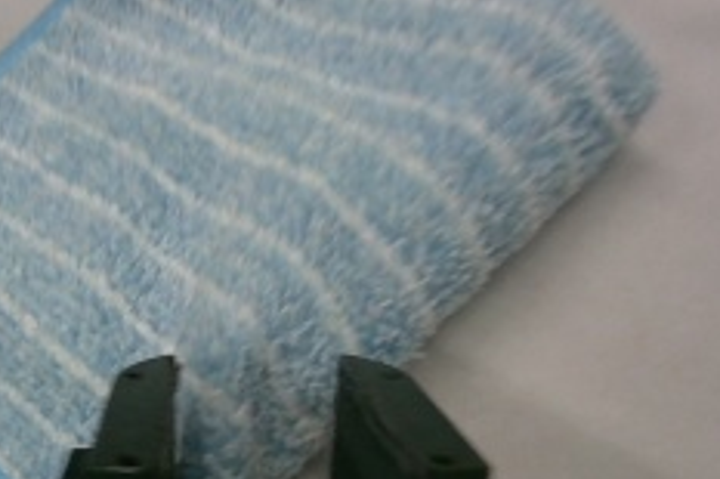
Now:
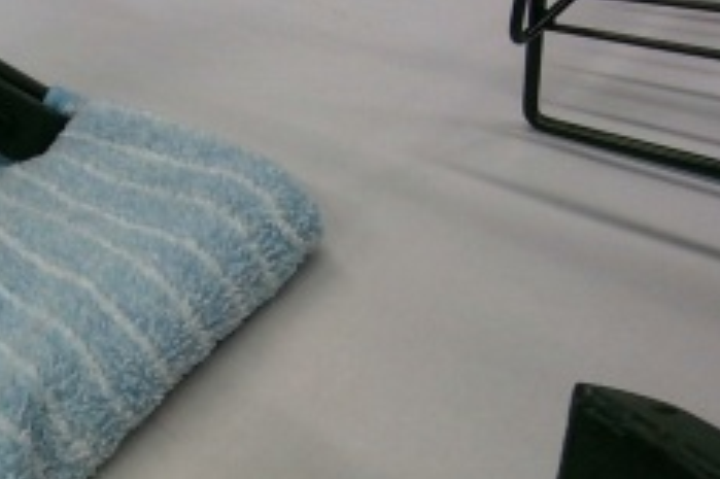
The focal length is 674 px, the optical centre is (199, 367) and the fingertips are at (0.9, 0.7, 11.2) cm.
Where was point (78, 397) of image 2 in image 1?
[314, 356]
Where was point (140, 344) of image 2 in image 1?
[403, 279]
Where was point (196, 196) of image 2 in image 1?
[475, 47]
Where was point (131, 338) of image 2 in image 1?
[389, 269]
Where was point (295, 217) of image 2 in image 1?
[626, 91]
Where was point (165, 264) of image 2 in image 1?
[436, 154]
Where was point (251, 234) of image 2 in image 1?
[560, 115]
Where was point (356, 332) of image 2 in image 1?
[698, 261]
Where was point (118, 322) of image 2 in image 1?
[370, 244]
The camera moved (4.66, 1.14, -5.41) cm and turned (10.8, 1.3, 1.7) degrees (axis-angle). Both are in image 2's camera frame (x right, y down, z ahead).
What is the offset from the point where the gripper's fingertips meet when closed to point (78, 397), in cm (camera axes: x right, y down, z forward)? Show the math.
In image 1: (314, 356)
Lens distortion: small
Without the rotation = (314, 356) rotated by (-10.8, -1.3, -1.7) degrees = (301, 481)
Disparity in x = 301 − 78 = 223 px
Pixels from centre = 301 − 199 = 102 px
Depth = (focal length × move right − pixels from centre × move ahead) ÷ disparity = (674 × 4.66 − 102 × (-5.41)) ÷ 223 = (3140.84 − (-551.82)) ÷ 223 = 3692.66 ÷ 223 = 16.6 cm
Right of the camera = (x − centre x) × depth ÷ focal length = (78 − 199) × 16.6 ÷ 674 = -3.0 cm
Down from the camera = (y − centre y) × depth ÷ focal length = (397 − 367) × 16.6 ÷ 674 = 0.7 cm
Offset = (right, down, depth) − fingertips = (-3.0, 0.7, 16.6) − (0.9, 0.7, 11.2) = (-3.9, 0.0, 5.4) cm
Between the fingers? no
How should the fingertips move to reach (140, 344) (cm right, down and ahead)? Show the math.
In image 1: (403, 279)
Lens distortion: small
Without the rotation = (403, 279) rotated by (-10.8, -1.3, -1.7) degrees = (384, 401)
Disparity in x = 384 − 140 = 244 px
Pixels from centre = 384 − 199 = 185 px
Depth = (focal length × move right − pixels from centre × move ahead) ÷ disparity = (674 × 4.66 − 185 × (-5.41)) ÷ 244 = (3140.84 − (-1000.85)) ÷ 244 = 4141.69 ÷ 244 = 17.0 cm
Right of the camera = (x − centre x) × depth ÷ focal length = (140 − 199) × 17.0 ÷ 674 = -1.5 cm
Down from the camera = (y − centre y) × depth ÷ focal length = (344 − 367) × 17.0 ÷ 674 = -0.6 cm
Offset = (right, down, depth) − fingertips = (-1.5, -0.6, 17.0) − (0.9, 0.7, 11.2) = (-2.4, -1.3, 5.8) cm
Between the fingers? no
